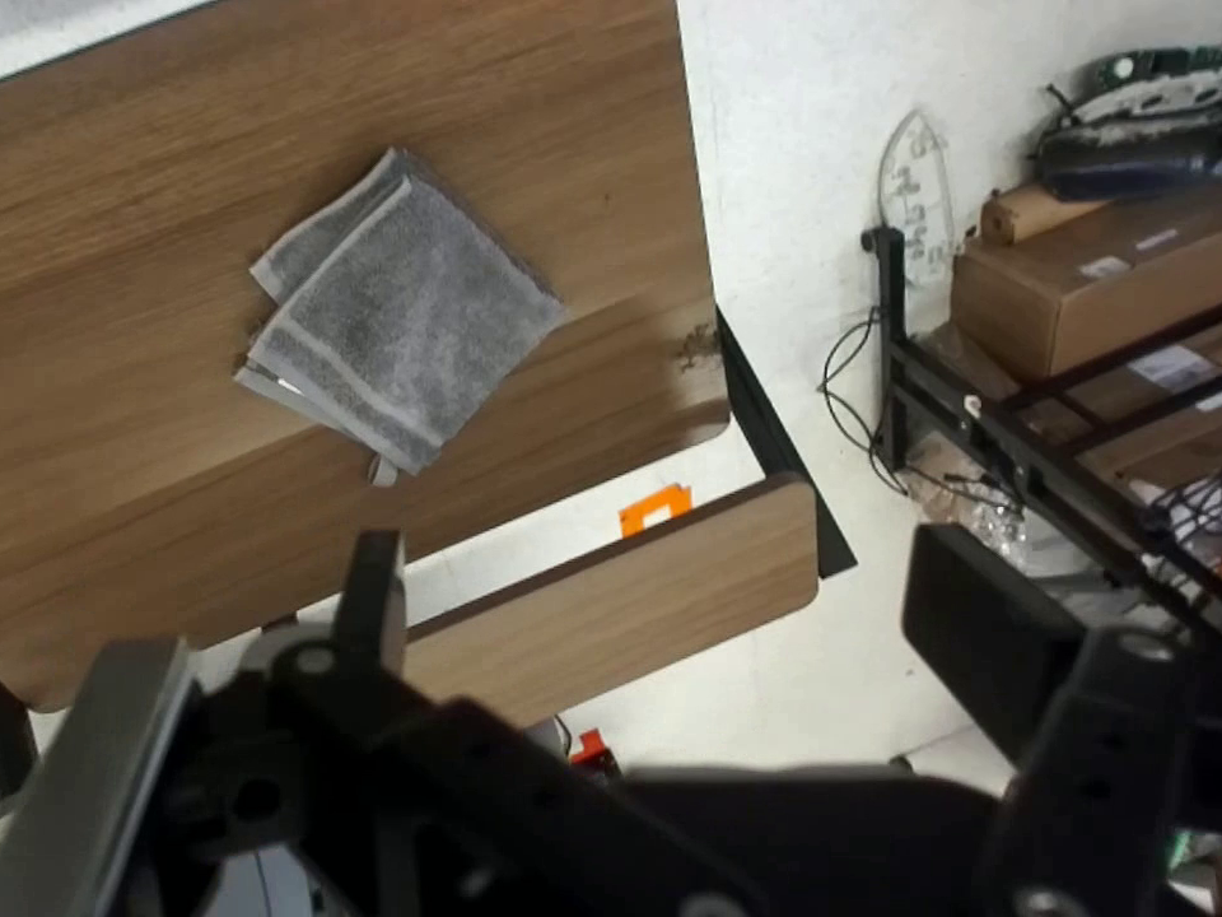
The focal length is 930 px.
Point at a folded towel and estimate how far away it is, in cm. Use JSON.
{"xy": [420, 312], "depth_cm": 64.0}
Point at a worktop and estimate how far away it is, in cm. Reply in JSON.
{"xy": [7, 331], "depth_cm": 58.1}
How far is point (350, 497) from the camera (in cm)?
72.4
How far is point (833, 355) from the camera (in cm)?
171.1
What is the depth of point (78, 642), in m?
0.734
